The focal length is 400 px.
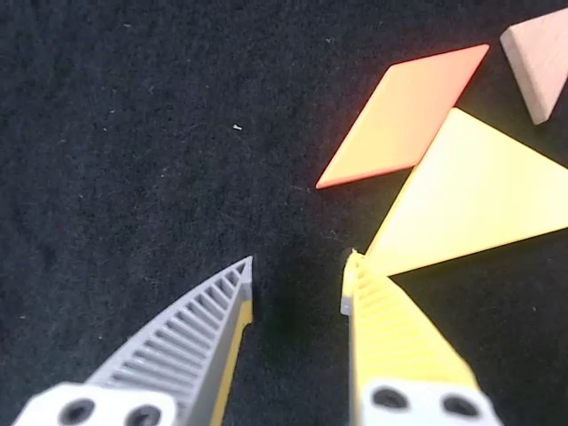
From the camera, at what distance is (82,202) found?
0.470 feet

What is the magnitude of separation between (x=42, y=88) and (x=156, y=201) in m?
0.06

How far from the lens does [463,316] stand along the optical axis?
13.9cm

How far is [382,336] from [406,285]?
5.2 cm

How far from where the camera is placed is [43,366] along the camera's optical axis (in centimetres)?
14.0

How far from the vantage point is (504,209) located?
13.5 centimetres

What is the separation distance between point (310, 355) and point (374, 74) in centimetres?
10.1

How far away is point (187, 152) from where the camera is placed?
0.14m

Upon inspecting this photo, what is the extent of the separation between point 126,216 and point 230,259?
1.56 inches

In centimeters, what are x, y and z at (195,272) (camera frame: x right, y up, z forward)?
(-2.8, -2.3, 14.1)

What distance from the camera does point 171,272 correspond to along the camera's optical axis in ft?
0.46

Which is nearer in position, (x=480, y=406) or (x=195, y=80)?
(x=480, y=406)

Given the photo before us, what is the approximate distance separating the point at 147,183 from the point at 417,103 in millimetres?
98

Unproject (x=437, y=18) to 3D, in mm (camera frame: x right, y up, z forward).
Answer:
(58, 68, 146)

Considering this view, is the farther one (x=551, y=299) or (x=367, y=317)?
(x=551, y=299)

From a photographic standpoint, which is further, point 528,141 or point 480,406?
point 528,141

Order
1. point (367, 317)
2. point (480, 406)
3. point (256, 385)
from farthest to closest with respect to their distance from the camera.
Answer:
point (256, 385) > point (367, 317) > point (480, 406)

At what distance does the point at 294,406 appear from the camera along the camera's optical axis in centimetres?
13.8

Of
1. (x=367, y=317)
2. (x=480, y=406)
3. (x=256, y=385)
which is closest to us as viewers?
(x=480, y=406)

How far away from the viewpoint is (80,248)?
5.60 inches

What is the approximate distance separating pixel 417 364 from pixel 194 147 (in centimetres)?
9.9

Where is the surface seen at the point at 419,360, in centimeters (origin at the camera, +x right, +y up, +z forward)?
(3.0, -3.2, 8.4)

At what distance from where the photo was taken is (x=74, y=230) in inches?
5.62
